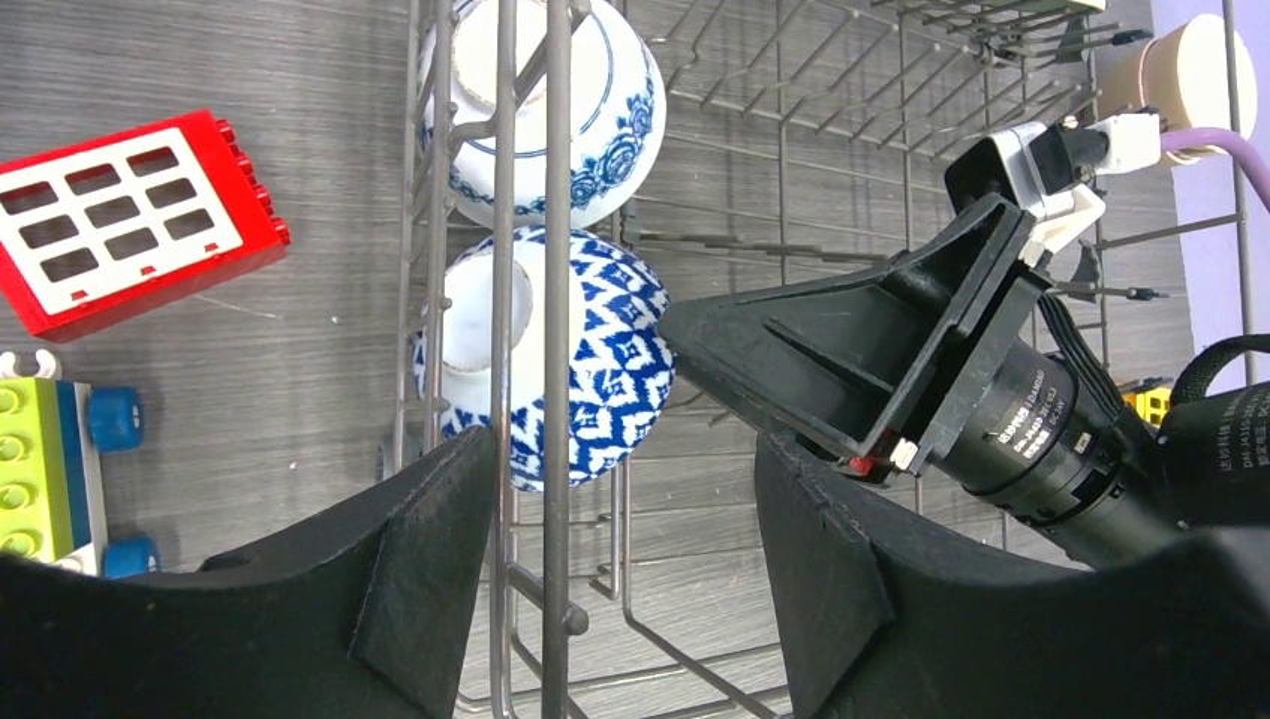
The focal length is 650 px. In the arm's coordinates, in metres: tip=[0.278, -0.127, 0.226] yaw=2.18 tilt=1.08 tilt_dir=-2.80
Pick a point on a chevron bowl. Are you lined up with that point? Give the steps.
Chevron bowl: pixel (623, 360)
Where the gripper would land if lowered straight down: (518, 446)
Gap right in the picture ≈ 0.037 m
Gap up in the picture ≈ 0.032 m
Picture right, in the arm's axes = (cos(yaw), sin(yaw)) = (cos(2.18), sin(2.18)) = (-0.572, 0.820)
Picture up, in the arm's axes = (-sin(yaw), cos(yaw)) = (-0.820, -0.572)
Move = gap right · picture right + gap up · picture up = 0.037 · (-0.572, 0.820) + 0.032 · (-0.820, -0.572) = (-0.047, 0.012) m
New position = tip + move = (0.278, -0.127) + (-0.047, 0.012) = (0.231, -0.115) m
Distance to move = √((-0.047)² + 0.012²) = 0.049 m
Lined up (within 0.02 m)? 0.049 ≥ 0.02, so no
